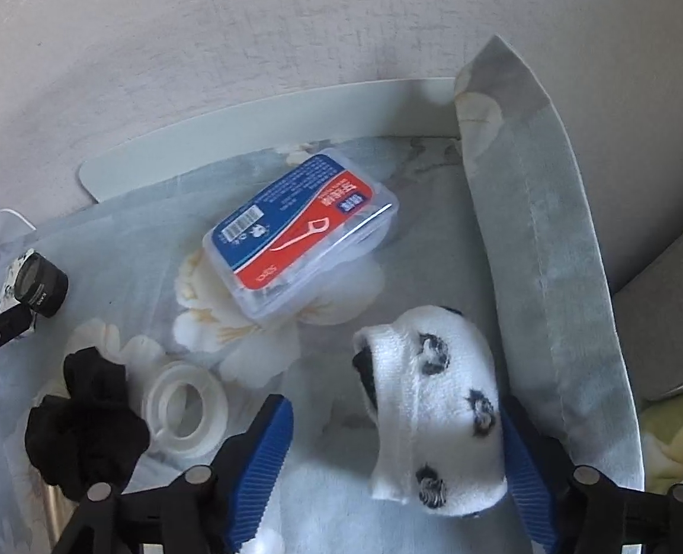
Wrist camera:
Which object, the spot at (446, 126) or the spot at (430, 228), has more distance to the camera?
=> spot at (446, 126)
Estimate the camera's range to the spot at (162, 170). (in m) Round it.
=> 0.21
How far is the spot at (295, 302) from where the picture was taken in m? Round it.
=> 0.15
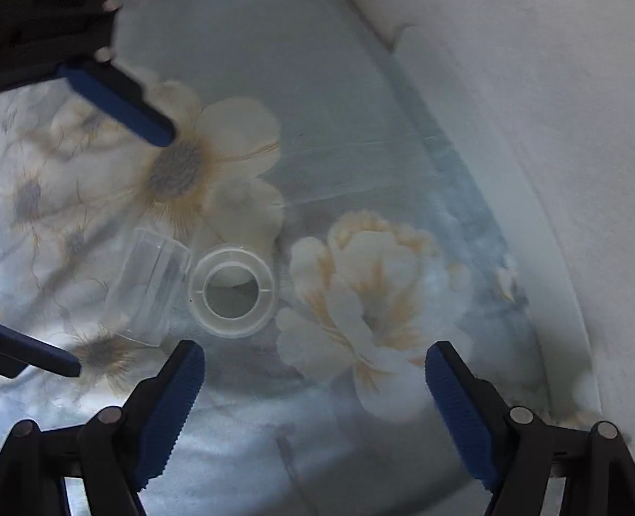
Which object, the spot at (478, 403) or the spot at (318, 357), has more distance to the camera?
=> spot at (318, 357)
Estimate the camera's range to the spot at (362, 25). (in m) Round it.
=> 0.21
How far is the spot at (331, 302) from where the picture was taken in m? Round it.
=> 0.16
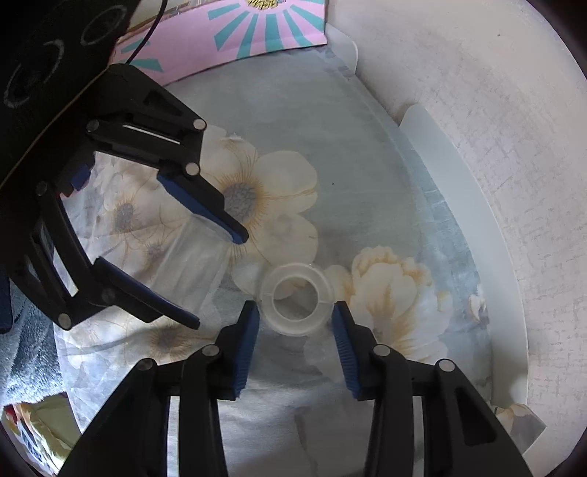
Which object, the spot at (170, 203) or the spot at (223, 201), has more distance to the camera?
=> spot at (170, 203)
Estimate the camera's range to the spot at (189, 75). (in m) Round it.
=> 0.22
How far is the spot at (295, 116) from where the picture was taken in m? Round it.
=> 0.18
